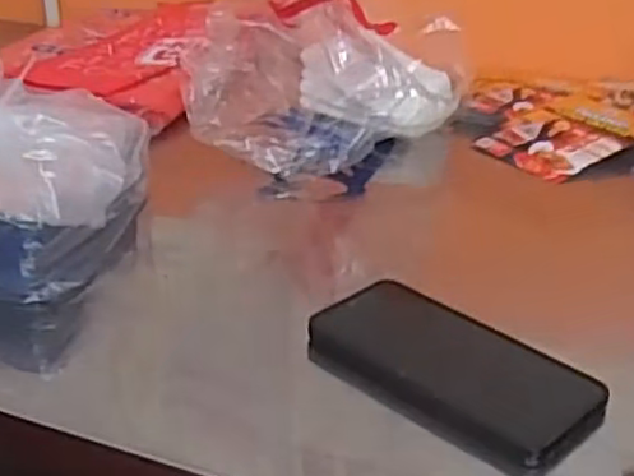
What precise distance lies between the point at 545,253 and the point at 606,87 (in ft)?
1.005

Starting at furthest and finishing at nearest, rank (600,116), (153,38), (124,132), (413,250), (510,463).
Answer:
(153,38) > (600,116) > (413,250) > (124,132) > (510,463)

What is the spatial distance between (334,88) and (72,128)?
0.309 m

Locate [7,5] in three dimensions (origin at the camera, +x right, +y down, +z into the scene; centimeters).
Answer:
(-53.5, -40.1, 150.3)

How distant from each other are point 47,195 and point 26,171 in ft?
0.068

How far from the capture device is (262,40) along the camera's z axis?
0.860m

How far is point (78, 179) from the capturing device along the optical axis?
1.852 feet

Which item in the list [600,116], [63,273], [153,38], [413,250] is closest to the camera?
[63,273]

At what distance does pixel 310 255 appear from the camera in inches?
30.72

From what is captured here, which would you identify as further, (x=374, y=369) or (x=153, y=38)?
(x=153, y=38)

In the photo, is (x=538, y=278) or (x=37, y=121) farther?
(x=538, y=278)

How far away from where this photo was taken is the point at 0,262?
55.3cm

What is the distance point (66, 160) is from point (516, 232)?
1.192ft

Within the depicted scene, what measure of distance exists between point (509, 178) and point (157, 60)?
15.67 inches

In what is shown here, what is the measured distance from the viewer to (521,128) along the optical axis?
2.699ft

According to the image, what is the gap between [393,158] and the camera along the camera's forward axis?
0.816m

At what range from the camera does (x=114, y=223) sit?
624mm

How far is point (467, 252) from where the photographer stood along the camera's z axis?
71.5 cm

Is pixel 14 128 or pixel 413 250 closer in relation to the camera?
pixel 14 128

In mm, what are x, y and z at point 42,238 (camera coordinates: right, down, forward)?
(-167, 0, 530)

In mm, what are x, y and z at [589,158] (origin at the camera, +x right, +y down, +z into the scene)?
(239, -69, 776)

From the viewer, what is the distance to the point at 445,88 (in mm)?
812

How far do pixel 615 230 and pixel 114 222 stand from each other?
38.8 centimetres
